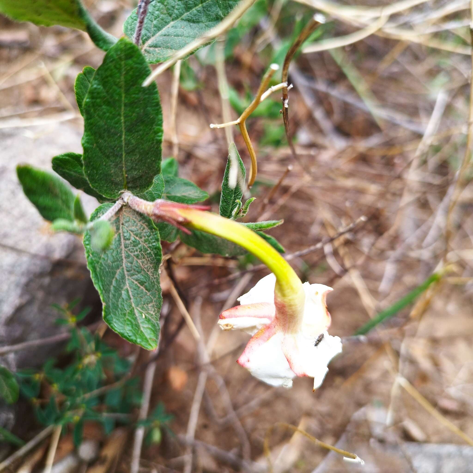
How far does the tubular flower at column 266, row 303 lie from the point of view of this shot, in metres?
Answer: ~0.165 metres
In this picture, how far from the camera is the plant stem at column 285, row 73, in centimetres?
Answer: ~20.7 centimetres
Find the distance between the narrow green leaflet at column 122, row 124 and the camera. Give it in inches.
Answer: ~6.2 inches
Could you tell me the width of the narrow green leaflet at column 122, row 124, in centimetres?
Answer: ~2.2 centimetres
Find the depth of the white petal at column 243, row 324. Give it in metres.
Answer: ~0.163 metres
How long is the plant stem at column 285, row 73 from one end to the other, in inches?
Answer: ~2.1 inches
